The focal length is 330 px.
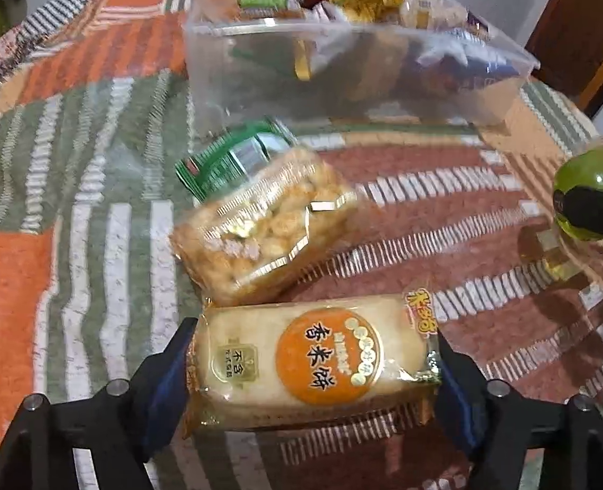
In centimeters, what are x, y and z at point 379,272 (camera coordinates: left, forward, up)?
(-3.6, 14.5, -1.2)

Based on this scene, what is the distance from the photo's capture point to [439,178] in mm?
176

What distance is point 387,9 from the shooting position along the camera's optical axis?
0.143 metres

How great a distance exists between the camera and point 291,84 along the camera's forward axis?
17.9 cm

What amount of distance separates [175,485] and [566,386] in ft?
0.596

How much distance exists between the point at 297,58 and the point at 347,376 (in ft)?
0.531

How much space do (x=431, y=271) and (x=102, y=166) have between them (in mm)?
194

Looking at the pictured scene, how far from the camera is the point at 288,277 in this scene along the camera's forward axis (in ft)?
0.424

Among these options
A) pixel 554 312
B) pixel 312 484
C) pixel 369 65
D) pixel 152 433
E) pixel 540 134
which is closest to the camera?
pixel 152 433

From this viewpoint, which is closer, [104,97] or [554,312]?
[554,312]

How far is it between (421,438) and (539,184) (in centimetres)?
20.2

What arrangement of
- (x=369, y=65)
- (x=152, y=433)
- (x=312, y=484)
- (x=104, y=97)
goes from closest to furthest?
(x=152, y=433) < (x=312, y=484) < (x=369, y=65) < (x=104, y=97)

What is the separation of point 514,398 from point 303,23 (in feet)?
0.599

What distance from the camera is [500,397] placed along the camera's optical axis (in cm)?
6.7

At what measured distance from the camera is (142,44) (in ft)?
0.744

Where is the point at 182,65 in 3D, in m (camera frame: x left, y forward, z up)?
(0.099, 0.225, 0.146)

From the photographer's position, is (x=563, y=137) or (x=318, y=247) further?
(x=563, y=137)

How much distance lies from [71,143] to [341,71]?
194 mm

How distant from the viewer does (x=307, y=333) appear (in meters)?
0.096

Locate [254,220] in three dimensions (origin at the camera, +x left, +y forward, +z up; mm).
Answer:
(18, 126, 9)

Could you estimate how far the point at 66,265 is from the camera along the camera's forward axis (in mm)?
140

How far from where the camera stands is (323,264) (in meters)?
0.145

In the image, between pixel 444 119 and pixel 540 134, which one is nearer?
pixel 444 119
